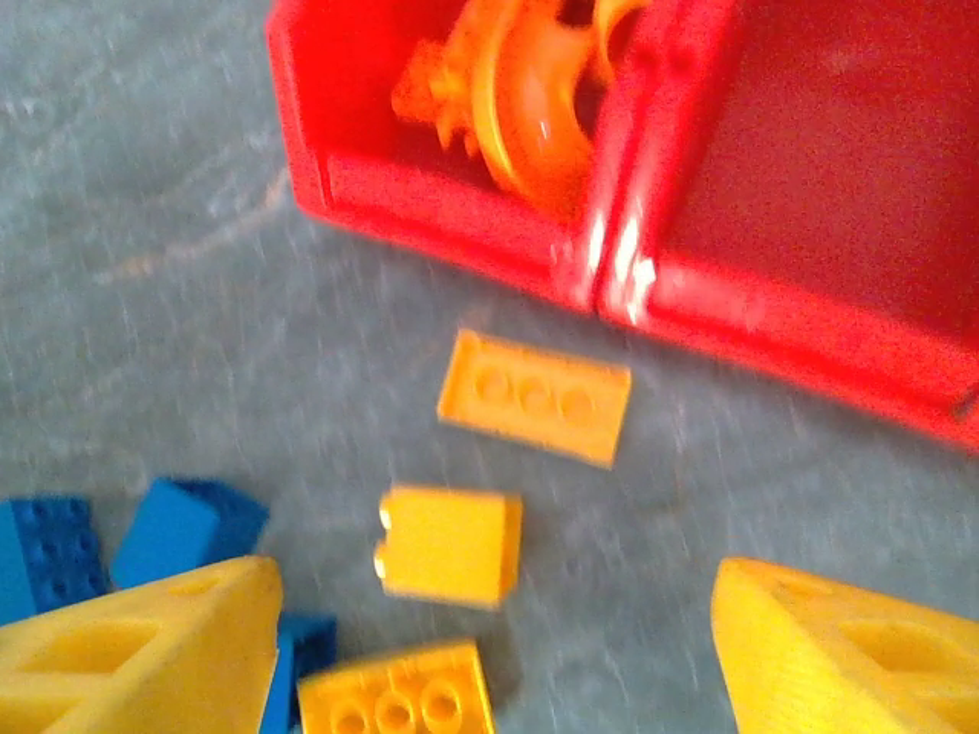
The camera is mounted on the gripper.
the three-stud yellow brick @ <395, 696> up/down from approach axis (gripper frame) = Down 11.0cm
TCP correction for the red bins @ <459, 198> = Left 1.2cm, up 3.5cm
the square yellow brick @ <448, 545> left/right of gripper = Left
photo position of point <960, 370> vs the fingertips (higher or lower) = Higher
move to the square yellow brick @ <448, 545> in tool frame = Left 1.5cm, down 6.2cm, forward 7.6cm
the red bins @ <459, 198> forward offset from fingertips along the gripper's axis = 13.2cm
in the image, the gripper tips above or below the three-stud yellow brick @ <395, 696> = Above
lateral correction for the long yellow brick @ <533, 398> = Right
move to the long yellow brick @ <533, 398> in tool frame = Right 1.3cm, down 3.2cm, forward 11.7cm
